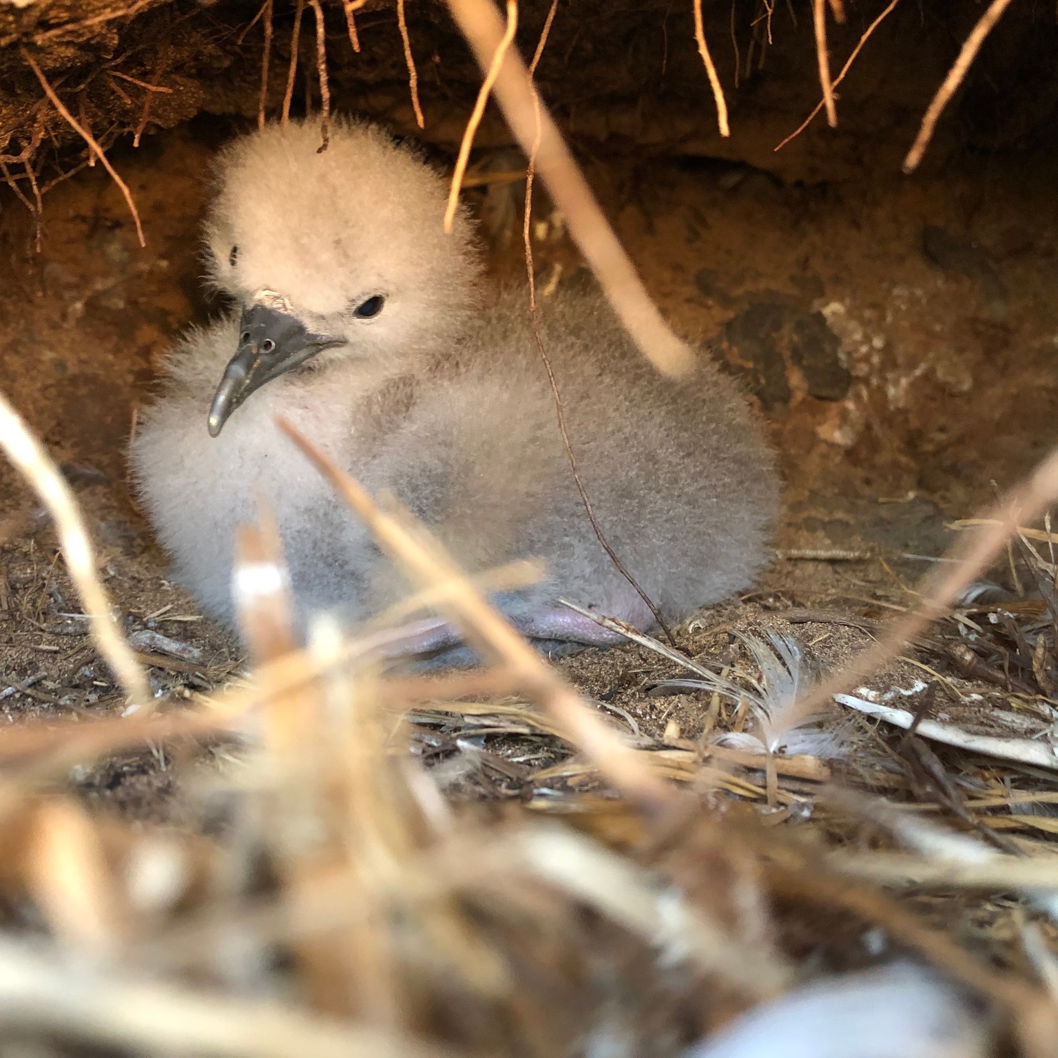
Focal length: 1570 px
Operator: Work out how far the thin dry root @ (495,637) is from the camera's viewpoint. Use centimeters.
Robot: 26.4
Operator: is the bird chick thinner than 5 cm across
Robot: no
Operator: What's the as-the-crow-flies distance from the bird chick @ (432,406) to the thin dry root @ (495,637), in centimeters?
Robot: 12.8
Operator: Depth estimate for the bird chick, please. Use centimeters.
Robot: 38.2
